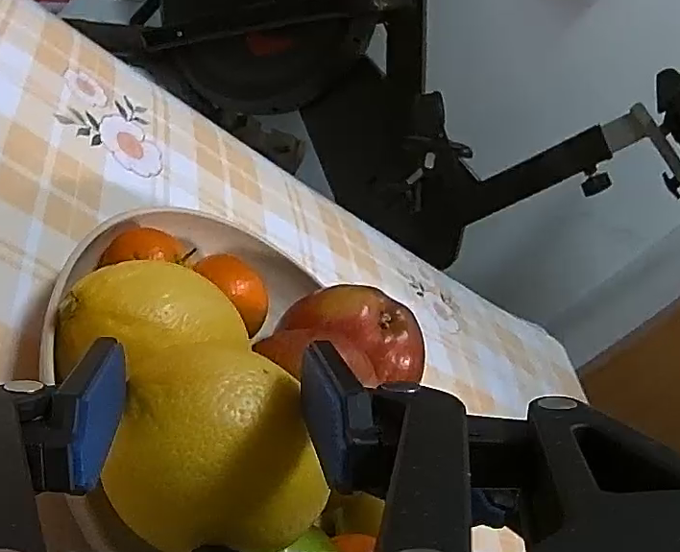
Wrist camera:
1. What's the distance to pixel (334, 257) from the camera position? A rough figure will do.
about 44 centimetres
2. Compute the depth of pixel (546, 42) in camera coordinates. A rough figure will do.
about 140 centimetres
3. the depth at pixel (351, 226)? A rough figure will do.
about 49 centimetres
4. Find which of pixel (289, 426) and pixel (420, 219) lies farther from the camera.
pixel (420, 219)
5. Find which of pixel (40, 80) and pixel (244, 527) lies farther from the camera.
pixel (40, 80)
